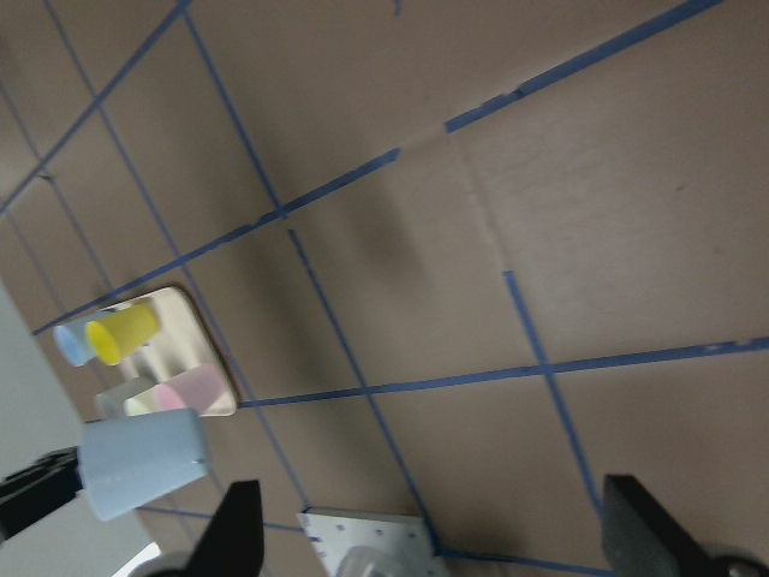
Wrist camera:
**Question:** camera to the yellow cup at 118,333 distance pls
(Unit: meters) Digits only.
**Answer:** 0.683

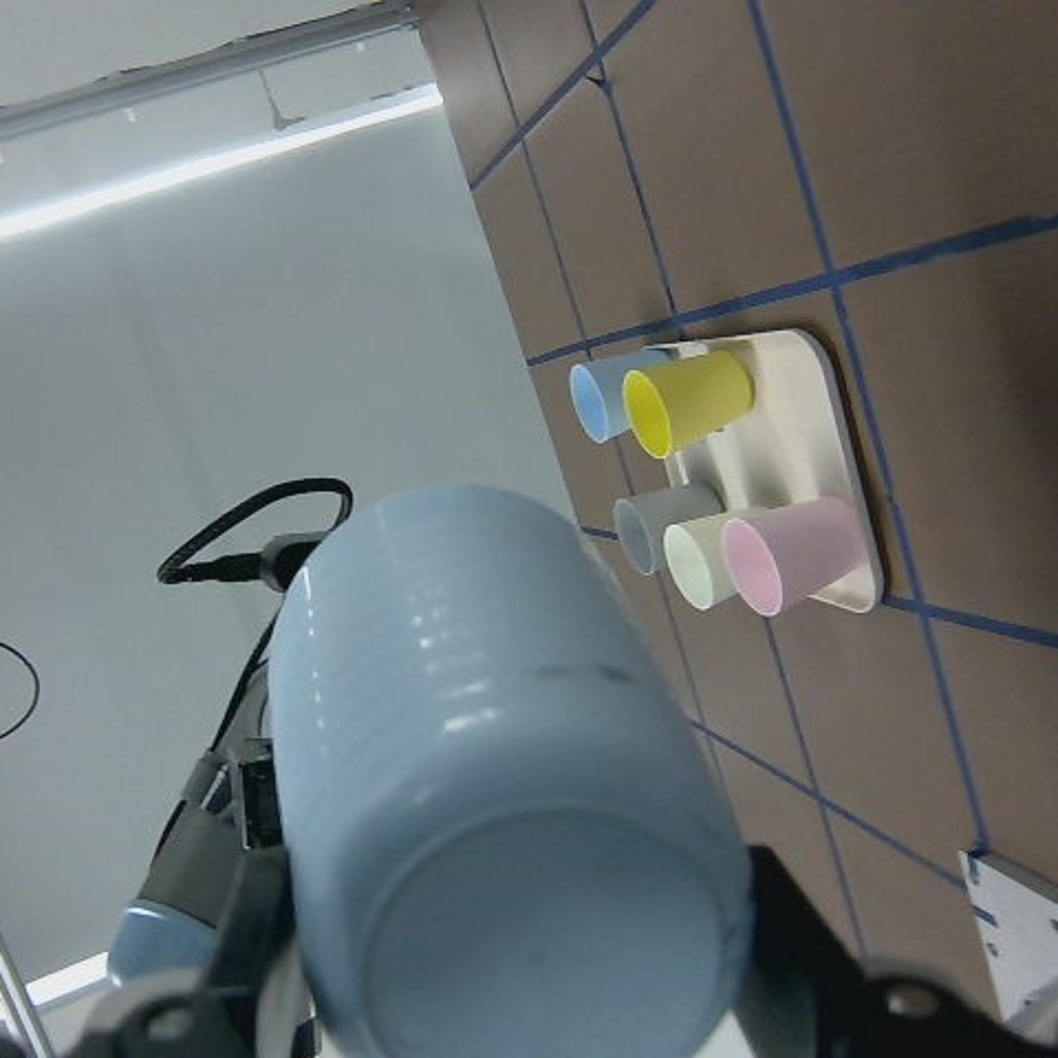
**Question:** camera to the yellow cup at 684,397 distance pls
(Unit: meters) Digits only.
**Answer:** 0.834

